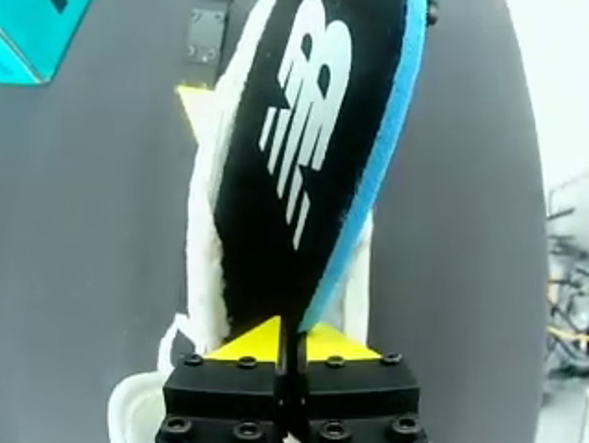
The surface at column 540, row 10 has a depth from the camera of 1275 mm.
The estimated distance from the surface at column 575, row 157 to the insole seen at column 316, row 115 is 1448 mm.
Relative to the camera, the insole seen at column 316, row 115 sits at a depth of 106 mm.
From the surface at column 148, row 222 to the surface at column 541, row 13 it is 1801 mm.
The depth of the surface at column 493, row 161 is 263 mm.
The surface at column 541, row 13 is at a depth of 1271 mm.
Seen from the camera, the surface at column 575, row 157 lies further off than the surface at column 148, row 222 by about 894 mm.
